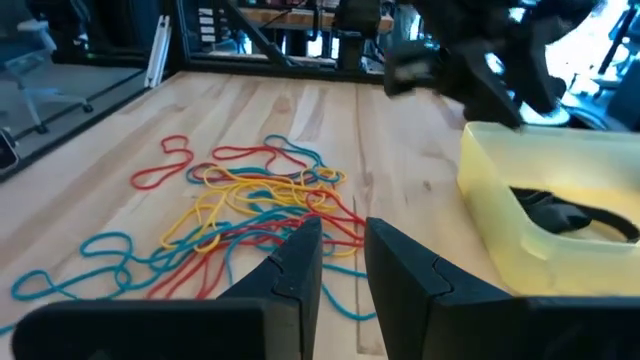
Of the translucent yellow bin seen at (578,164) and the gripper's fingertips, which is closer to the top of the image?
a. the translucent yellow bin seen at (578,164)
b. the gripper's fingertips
a
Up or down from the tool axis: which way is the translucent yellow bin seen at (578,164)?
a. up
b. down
b
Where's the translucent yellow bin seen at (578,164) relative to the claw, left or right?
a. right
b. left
a
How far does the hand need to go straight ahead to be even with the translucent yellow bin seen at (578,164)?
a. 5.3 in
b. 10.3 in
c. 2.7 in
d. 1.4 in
b
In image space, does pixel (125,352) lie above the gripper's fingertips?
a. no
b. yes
a
